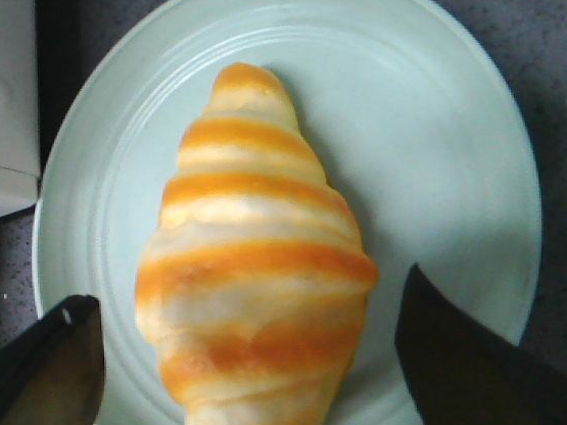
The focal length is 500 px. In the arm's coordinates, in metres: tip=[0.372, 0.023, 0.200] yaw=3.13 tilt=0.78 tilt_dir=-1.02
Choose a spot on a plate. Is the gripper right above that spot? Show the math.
Plate: pixel (411, 121)
Going straight down, the gripper lands at: (297, 328)
Error right in the picture: about 0.029 m
Error up in the picture: about 0.071 m
Picture right, in the arm's axes = (cos(yaw), sin(yaw)) = (cos(3.13), sin(3.13)) = (-1.000, 0.012)
Picture up, in the arm's axes = (-sin(yaw), cos(yaw)) = (-0.012, -1.000)
Move = error right * picture right + error up * picture up = 0.029 * (-1.000, 0.012) + 0.071 * (-0.012, -1.000) = (-0.030, -0.071) m
Goal = tip + move = (0.372, 0.023) + (-0.030, -0.071) = (0.342, -0.048) m
Distance to move = sqrt((-0.030)^2 + (-0.071)^2) = 0.077 m
Lined up (within 0.02 m)? 0.077 >= 0.02, so no
